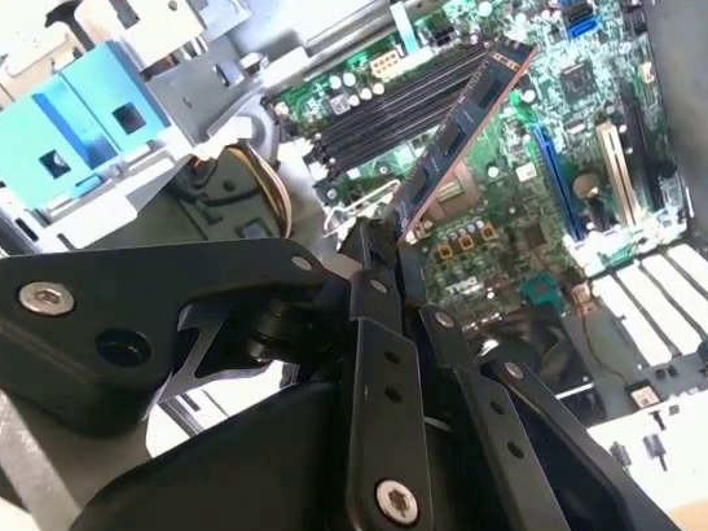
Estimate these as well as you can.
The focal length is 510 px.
Let me know the depth of the green motherboard at (519, 202). No need to be exact.
16 in.
Find the depth of the point at (535, 79). No need to be exact.
14 in.
The point at (77, 83) closer than the ram at (461, 130)?
No.
how far away is the point at (662, 101) from the camera in this shot
No need to be exact.
14 in.
Is it the case that the point at (258, 516) is closer to the camera than the point at (306, 210)?
Yes.
